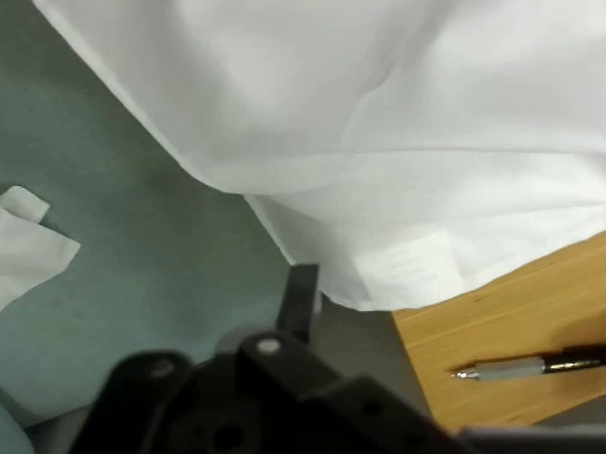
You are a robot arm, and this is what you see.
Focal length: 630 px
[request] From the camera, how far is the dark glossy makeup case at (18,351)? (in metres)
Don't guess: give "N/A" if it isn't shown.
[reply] N/A
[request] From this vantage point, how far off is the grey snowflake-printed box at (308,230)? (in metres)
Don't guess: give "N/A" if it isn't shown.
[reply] N/A
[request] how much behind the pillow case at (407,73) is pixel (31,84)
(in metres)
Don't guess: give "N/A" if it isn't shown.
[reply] 0.252
